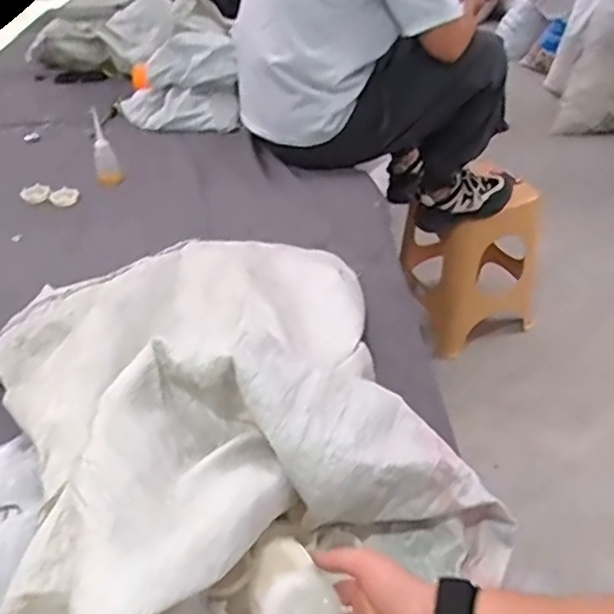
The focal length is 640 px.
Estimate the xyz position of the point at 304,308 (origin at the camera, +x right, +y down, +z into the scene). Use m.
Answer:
(-0.003, 0.002, 0.825)

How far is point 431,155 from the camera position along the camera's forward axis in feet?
5.34

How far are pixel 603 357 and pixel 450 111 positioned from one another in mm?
1016

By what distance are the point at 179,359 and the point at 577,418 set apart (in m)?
1.71

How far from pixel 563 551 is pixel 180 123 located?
1418 millimetres

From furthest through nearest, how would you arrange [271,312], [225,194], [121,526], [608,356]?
1. [608,356]
2. [225,194]
3. [271,312]
4. [121,526]

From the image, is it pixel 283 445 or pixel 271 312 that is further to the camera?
pixel 271 312

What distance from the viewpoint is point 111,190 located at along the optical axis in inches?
56.76

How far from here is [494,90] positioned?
1.46 m

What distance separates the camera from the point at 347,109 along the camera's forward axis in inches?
53.04

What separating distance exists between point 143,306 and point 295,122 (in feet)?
2.25

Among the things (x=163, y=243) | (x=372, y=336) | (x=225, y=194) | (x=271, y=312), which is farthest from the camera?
(x=225, y=194)

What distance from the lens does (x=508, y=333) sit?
84.22 inches

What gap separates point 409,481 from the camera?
598mm

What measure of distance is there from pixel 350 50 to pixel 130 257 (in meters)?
0.61

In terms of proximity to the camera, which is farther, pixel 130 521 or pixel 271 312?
pixel 271 312

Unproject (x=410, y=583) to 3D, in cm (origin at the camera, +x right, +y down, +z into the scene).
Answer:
(7.2, 19.2, 44.2)

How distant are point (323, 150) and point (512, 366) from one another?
3.430ft

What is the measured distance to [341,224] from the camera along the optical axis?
1.20 m

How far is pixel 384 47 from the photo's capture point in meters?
1.30

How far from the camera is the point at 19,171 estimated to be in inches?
60.01

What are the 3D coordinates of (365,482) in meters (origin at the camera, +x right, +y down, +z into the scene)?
(0.053, 0.159, 0.577)

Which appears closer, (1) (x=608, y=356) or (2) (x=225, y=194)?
(2) (x=225, y=194)
